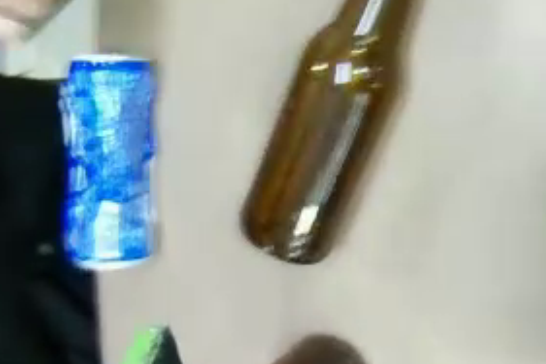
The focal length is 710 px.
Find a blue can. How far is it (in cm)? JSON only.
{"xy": [107, 160], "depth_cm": 39.7}
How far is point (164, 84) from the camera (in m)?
0.428
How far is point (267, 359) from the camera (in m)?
0.421
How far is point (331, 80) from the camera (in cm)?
33.5
